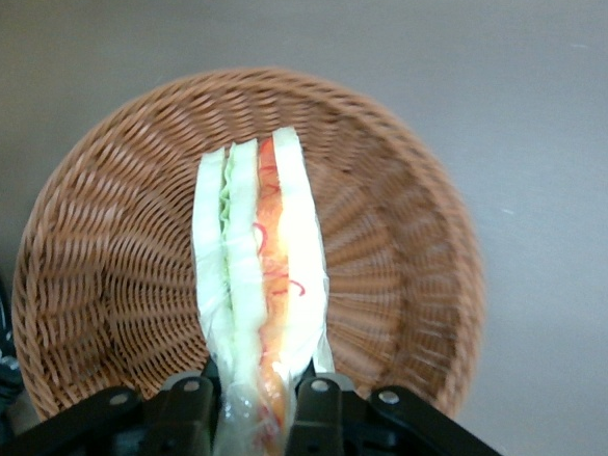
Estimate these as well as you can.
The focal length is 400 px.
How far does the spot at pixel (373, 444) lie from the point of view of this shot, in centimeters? The spot at pixel (373, 444) sits about 10.6 centimeters away.
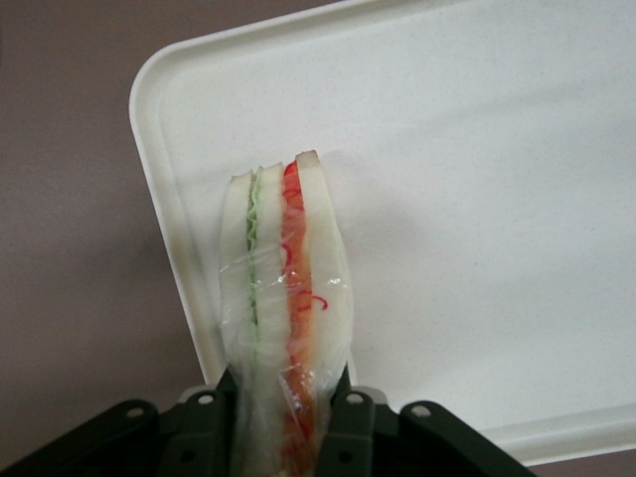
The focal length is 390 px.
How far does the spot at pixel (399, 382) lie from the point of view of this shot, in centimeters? The spot at pixel (399, 382) sits about 22.8 centimeters away.
